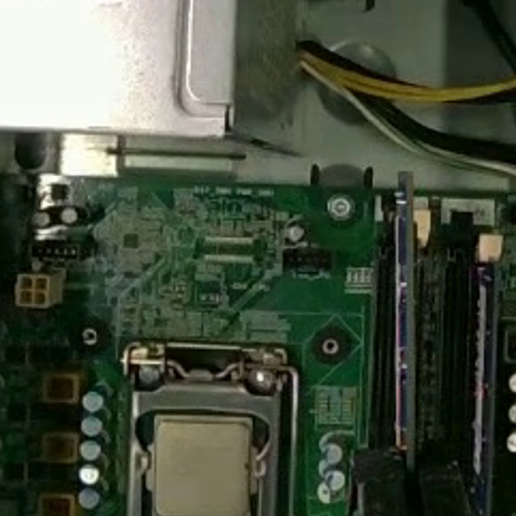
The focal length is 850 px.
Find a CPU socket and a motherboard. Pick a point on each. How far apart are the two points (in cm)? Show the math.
CPU socket: pixel (206, 416), depth ≈ 25.7 cm
Motherboard: pixel (78, 380), depth ≈ 25.7 cm
Offset across the image ≈ 4.0 cm
Depth offset = 25.7 − 25.7 = 0.0 cm
Straight-line distance = √(offset across the image² + depth offset²) = √(4.0² + 0.0²) = 4.0 cm
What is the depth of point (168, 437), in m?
0.257
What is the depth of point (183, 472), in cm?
25.7
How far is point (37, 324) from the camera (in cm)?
26.3
